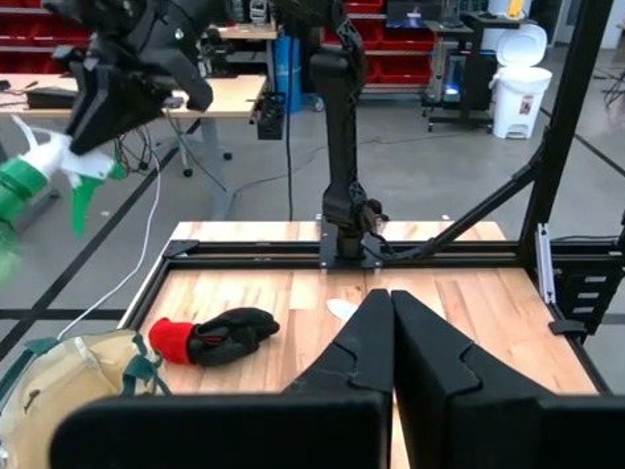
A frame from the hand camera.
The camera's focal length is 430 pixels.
the surface at (534,345) further from lens than the surface at (169,127)
(A) No
(B) Yes
Answer: A
So how far away from us is the surface at (583,164) in this picture?
(A) 1.2 meters
(B) 2.0 meters
(C) 3.4 meters
(D) 5.8 meters
Answer: C
Which has the larger depth value, the surface at (531,204) or the surface at (119,352)?
(A) the surface at (119,352)
(B) the surface at (531,204)
Answer: B
How far away does the surface at (287,181) sit from the point where this was shot?
(A) 3.2 meters
(B) 1.6 meters
Answer: A
